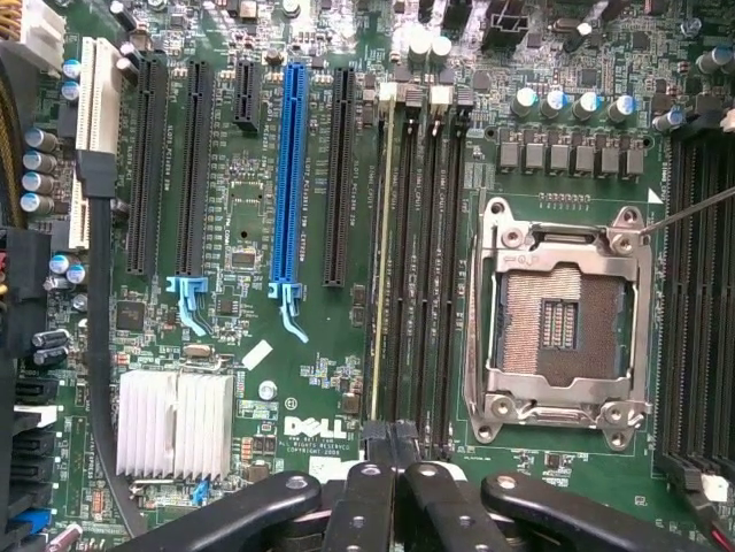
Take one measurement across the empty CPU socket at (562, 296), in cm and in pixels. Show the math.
Physical size ≈ 8.3 cm
Opposite edges: (555, 425), (567, 225)
Apparent size = √((567 - 555)² + (425 - 225)²) = 200 px
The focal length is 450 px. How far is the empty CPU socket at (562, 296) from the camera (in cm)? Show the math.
Depth = focal length × physical size / apparent size = 450 × 8.3 / 200 = 18.7 cm
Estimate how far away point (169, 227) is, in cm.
19.3
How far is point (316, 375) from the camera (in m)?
0.192
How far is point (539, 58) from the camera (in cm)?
19.2
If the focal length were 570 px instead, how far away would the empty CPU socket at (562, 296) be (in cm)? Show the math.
Depth = focal length × physical size / apparent size = 570 × 8.3 / 200 = 23.7 cm
